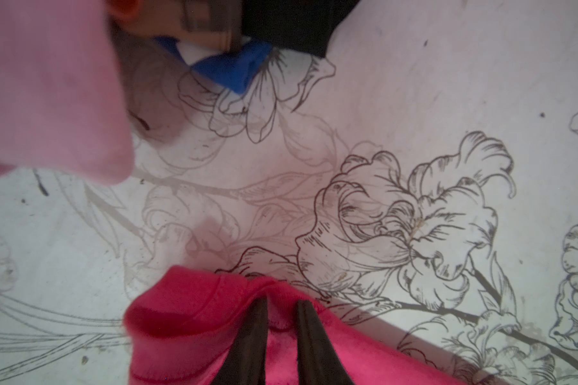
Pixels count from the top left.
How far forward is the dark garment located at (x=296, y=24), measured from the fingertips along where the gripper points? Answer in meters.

It's 0.020 meters.

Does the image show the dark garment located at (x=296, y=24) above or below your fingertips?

The dark garment located at (x=296, y=24) appears above the fingertips in the image.

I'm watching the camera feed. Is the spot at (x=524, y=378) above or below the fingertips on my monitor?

In the photo, the spot at (x=524, y=378) is below the fingertips.

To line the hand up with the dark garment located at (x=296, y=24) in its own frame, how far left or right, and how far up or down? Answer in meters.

The gripper should go 0.004 meters right and 0.100 meters up.

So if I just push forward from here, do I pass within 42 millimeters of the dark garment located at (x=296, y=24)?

Nope.

